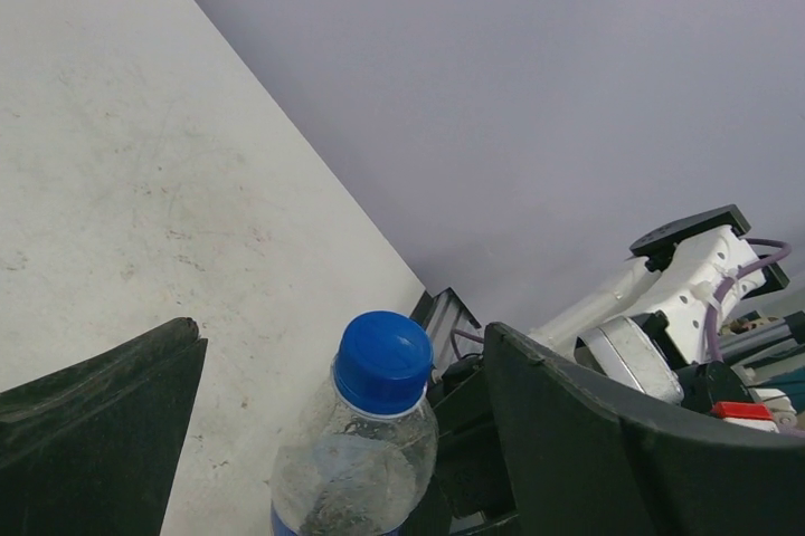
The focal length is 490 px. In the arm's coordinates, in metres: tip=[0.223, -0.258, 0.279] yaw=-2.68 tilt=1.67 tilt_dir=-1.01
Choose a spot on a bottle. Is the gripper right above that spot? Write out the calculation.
Bottle: pixel (353, 463)
Where the gripper would land: below the image
Offset right in the image ≈ 0.040 m
Offset up in the image ≈ -0.018 m, ignoring height (the point only appears above the landing spot because of the viewpoint)
Image right, in the arm's axes = (cos(yaw), sin(yaw)) = (cos(-2.68), sin(-2.68)) = (-0.895, -0.445)
Image up, in the arm's axes = (-sin(yaw), cos(yaw)) = (0.445, -0.895)
Move = offset right × image right + offset up × image up = 0.040 × (-0.895, -0.445) + (-0.018) × (0.445, -0.895) = (-0.044, -0.002) m
Goal = tip + move = (0.223, -0.258) + (-0.044, -0.002) = (0.179, -0.260) m
Distance to move = √((-0.044)² + (-0.002)²) = 0.044 m
Lined up (within 0.02 m)? 0.044 ≥ 0.02, so no
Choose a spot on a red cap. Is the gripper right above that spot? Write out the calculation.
Red cap: pixel (739, 410)
Where the gripper would land: below the image
Offset right in the image ≈ 0.215 m
Offset up in the image ≈ 0.036 m
Image right, in the arm's axes = (cos(yaw), sin(yaw)) = (cos(-2.68), sin(-2.68)) = (-0.895, -0.445)
Image up, in the arm's axes = (-sin(yaw), cos(yaw)) = (0.445, -0.895)
Move = offset right × image right + offset up × image up = 0.215 × (-0.895, -0.445) + 0.036 × (0.445, -0.895) = (-0.176, -0.128) m
Goal = tip + move = (0.223, -0.258) + (-0.176, -0.128) = (0.047, -0.386) m
Distance to move = √((-0.176)² + (-0.128)²) = 0.218 m
Lined up (within 0.02 m)? 0.218 ≥ 0.02, so no
